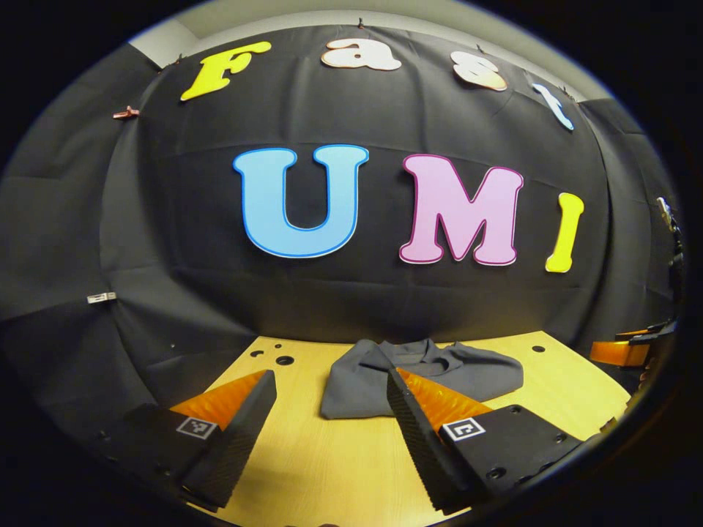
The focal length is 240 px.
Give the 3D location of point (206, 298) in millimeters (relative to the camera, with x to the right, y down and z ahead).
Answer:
(-439, 122, 610)

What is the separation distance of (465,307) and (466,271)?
5.20 inches

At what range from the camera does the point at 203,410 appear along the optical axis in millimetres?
79

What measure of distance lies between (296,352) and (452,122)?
85.6 cm

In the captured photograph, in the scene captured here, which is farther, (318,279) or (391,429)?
(318,279)

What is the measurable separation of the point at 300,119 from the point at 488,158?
501 mm

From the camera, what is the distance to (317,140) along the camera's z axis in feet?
1.625

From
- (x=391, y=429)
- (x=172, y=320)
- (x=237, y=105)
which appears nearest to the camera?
(x=391, y=429)

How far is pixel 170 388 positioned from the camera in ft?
1.580

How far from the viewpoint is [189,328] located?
57.9cm

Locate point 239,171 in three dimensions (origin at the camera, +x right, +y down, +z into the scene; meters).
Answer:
(-0.275, -0.266, 0.501)

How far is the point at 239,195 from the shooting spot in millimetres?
520

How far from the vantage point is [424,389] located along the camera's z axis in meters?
0.117

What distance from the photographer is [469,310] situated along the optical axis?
24.65 inches

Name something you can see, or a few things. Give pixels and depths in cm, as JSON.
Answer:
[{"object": "grey garment", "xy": [463, 375], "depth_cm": 51.3}]

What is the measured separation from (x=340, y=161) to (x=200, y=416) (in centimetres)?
56.7

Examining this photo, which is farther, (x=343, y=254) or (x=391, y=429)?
(x=343, y=254)

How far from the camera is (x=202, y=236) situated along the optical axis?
547 mm
